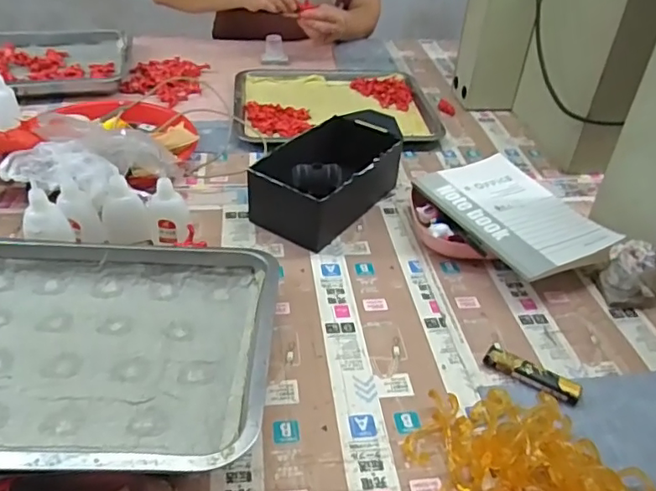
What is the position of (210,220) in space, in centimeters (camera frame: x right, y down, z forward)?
(-13.5, -2.8, 63.0)

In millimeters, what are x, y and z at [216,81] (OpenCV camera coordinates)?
(-184, -270, 902)

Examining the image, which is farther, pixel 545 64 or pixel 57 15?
pixel 57 15

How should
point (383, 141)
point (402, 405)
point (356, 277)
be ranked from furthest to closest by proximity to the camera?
point (383, 141) > point (356, 277) > point (402, 405)

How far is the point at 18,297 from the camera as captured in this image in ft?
1.680

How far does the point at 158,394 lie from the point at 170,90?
1.909 feet

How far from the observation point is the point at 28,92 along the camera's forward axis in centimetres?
83.2

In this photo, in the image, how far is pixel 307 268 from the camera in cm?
57.2

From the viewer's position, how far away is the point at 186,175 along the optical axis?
2.289 ft

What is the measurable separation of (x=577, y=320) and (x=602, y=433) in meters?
0.124

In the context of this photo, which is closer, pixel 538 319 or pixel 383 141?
pixel 538 319

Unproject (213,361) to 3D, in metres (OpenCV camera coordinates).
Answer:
(-0.095, 0.096, 0.453)

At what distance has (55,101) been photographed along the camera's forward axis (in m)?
0.828

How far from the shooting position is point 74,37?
99.7 cm

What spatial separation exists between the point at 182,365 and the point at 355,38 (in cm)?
82.4

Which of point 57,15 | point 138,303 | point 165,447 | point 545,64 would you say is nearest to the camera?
point 165,447

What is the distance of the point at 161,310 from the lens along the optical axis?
507 millimetres

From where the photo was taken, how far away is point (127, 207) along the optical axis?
0.562 m

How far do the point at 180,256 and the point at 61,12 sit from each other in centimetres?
180.2

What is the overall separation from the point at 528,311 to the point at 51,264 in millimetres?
468

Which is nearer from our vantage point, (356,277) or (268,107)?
(356,277)

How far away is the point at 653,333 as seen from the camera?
0.515 metres

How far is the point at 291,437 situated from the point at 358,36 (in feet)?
2.856
